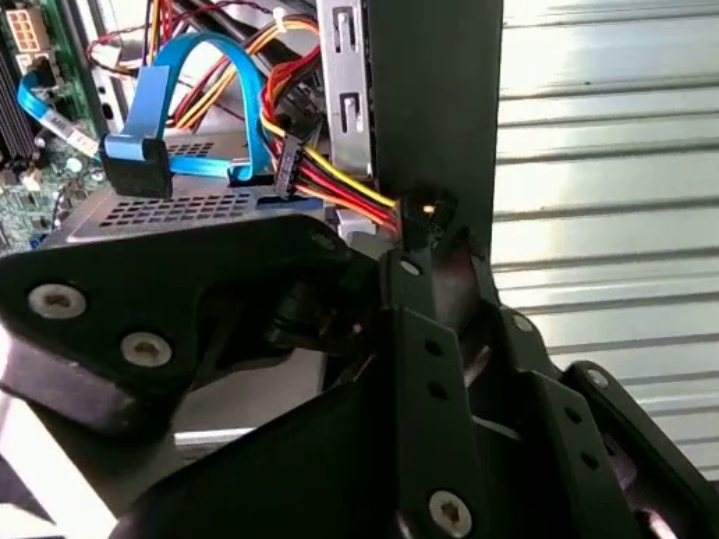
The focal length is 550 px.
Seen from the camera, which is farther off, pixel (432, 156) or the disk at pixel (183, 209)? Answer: disk at pixel (183, 209)
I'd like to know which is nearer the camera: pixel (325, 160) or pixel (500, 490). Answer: pixel (500, 490)
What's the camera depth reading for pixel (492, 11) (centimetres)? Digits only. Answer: 14.3
